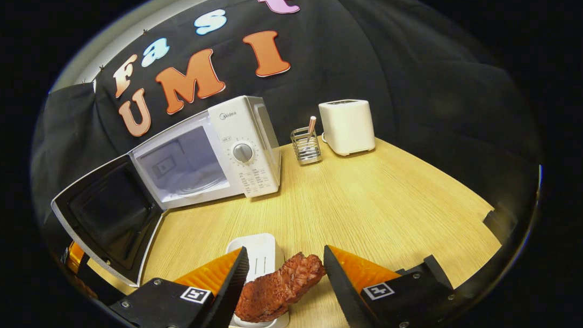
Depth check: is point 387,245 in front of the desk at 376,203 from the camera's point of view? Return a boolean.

true

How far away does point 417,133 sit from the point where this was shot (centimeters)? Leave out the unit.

63.2

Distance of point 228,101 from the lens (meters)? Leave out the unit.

0.304

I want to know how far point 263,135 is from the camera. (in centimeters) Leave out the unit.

37.8

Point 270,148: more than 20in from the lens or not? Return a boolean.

false

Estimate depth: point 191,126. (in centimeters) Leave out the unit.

33.9

